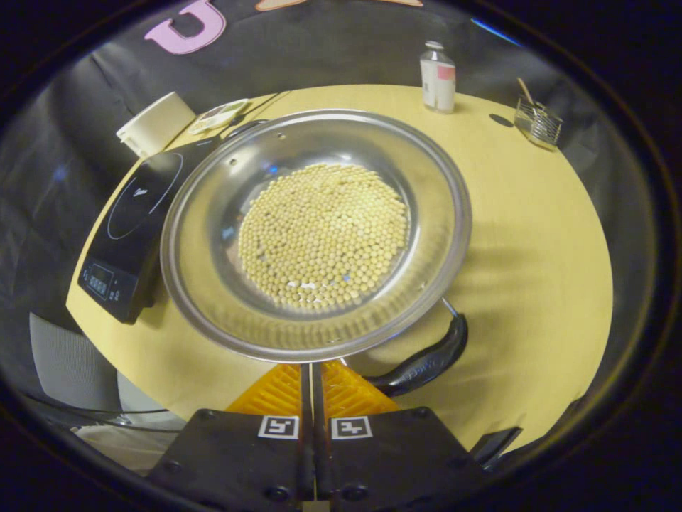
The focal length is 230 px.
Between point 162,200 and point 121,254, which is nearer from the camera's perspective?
point 121,254

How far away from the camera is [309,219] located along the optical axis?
212 millimetres

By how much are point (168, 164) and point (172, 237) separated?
0.781ft

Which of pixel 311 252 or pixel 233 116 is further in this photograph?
pixel 233 116

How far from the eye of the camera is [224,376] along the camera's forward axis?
0.567 ft

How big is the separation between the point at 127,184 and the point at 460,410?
63.6 cm

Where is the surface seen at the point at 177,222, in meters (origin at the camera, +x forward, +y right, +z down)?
(0.174, -0.153, -0.038)

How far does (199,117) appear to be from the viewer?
498 millimetres

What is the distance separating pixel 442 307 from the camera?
18.7cm

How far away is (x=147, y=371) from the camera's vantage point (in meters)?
0.17

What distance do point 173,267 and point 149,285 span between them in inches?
4.23

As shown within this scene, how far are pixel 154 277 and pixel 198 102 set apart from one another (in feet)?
2.25

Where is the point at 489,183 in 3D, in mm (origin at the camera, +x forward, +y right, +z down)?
(243, 201, -109)

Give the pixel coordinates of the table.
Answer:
(531, 235)

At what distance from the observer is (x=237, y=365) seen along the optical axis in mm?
178

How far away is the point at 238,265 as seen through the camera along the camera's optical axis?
8.02 inches

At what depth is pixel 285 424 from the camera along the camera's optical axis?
2.32 inches
